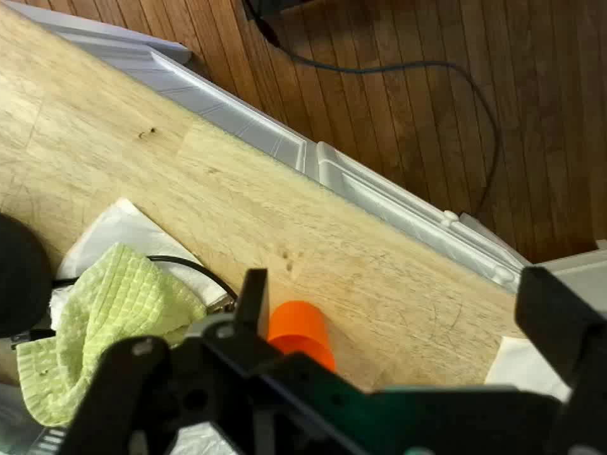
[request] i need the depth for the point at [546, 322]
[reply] 5.5 inches
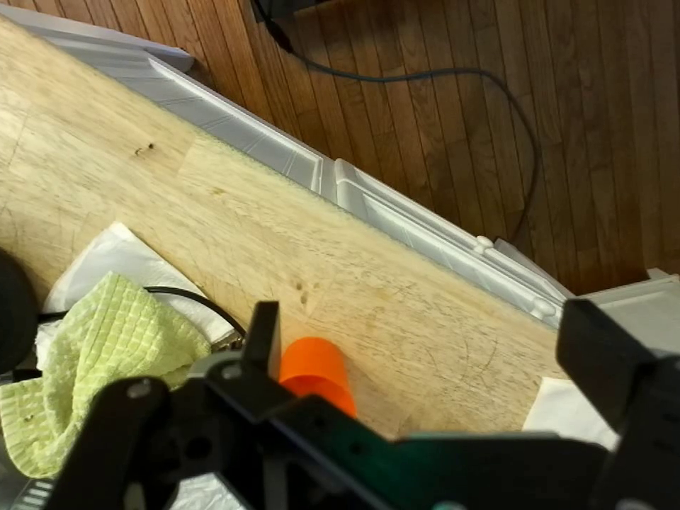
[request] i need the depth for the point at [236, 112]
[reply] 34.3 inches
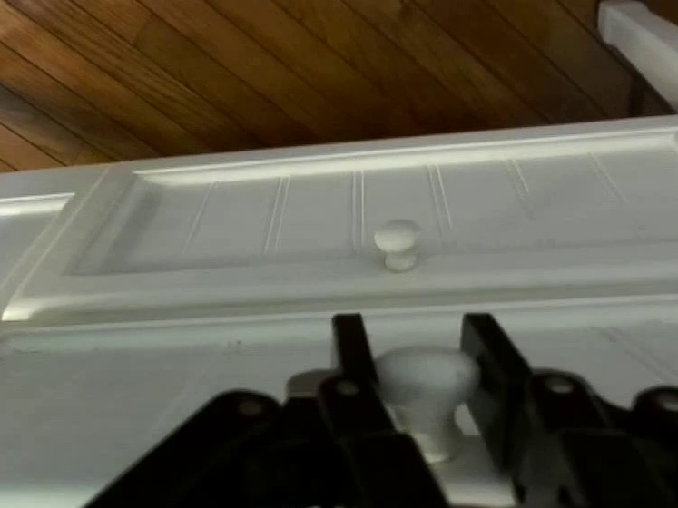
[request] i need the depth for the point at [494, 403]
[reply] 5.1 inches
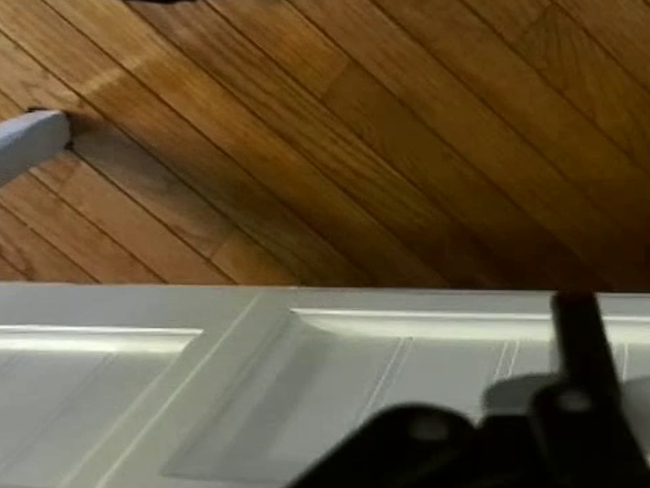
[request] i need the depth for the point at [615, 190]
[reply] 40.3 inches
